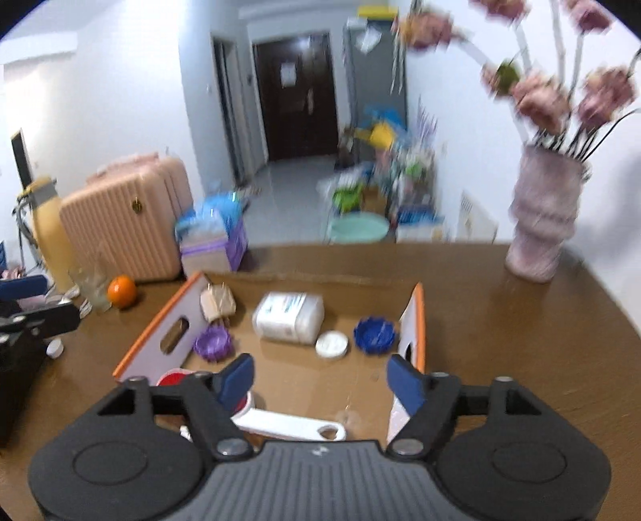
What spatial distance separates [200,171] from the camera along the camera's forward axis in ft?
8.36

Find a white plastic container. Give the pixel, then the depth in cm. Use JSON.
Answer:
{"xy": [288, 316], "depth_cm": 38.1}

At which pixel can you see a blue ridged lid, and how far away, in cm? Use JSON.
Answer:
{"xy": [376, 334], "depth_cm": 37.3}

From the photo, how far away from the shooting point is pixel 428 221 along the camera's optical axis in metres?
1.74

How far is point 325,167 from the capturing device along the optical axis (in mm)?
4137

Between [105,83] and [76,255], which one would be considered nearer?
[76,255]

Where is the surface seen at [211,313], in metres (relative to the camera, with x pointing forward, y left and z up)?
(0.418, 0.164, -0.035)

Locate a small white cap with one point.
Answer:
(55, 348)

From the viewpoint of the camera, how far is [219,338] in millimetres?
391

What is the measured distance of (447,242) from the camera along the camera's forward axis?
0.59 meters

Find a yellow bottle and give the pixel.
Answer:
[50, 236]

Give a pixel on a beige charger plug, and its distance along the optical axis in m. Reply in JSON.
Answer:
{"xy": [218, 305], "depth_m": 0.417}

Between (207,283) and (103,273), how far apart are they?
0.922ft

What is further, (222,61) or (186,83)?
(222,61)

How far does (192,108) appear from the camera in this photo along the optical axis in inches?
87.13

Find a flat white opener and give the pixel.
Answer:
(288, 427)

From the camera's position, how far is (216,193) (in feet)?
9.73

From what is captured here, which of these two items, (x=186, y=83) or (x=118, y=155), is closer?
(x=186, y=83)

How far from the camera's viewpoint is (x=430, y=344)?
37.7 cm

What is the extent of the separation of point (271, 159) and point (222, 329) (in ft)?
15.06

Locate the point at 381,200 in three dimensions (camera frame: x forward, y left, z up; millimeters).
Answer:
(2225, -455, 695)

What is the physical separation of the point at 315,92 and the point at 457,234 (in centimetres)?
359.8

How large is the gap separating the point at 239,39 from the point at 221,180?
7.494 ft
